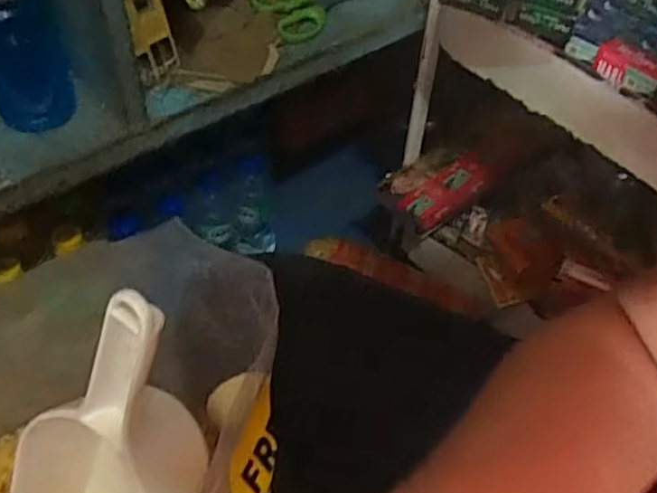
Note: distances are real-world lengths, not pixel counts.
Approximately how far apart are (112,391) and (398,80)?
649mm

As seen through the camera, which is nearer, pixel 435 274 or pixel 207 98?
pixel 207 98

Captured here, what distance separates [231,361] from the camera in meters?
0.422

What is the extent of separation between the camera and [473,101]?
0.818 metres

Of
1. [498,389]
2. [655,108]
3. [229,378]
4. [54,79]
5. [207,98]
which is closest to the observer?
[498,389]

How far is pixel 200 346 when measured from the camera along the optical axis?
42.6cm

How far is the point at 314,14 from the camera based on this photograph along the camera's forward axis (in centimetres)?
69.7

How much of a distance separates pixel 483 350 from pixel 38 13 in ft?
1.474

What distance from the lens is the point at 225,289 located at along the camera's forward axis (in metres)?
0.396

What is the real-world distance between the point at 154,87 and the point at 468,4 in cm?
28.6

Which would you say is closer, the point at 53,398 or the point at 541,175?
the point at 53,398

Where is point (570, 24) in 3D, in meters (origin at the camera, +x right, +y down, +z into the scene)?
(0.192, -0.175, 0.511)

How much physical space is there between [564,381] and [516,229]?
487 mm

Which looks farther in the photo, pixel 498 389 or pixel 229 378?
pixel 229 378

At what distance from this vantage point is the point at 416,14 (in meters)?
0.715

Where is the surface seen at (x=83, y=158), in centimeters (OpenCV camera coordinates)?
(-19.6, -7.2, 56.6)

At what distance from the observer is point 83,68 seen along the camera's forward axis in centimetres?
55.8

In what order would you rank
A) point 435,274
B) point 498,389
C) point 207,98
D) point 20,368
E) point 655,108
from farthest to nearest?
point 435,274, point 20,368, point 207,98, point 655,108, point 498,389

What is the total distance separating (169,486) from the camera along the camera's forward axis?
371 mm

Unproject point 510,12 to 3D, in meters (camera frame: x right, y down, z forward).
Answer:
(0.147, -0.189, 0.525)

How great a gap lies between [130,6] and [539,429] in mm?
456

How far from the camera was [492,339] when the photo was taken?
0.580 m

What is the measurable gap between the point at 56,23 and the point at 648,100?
0.460m
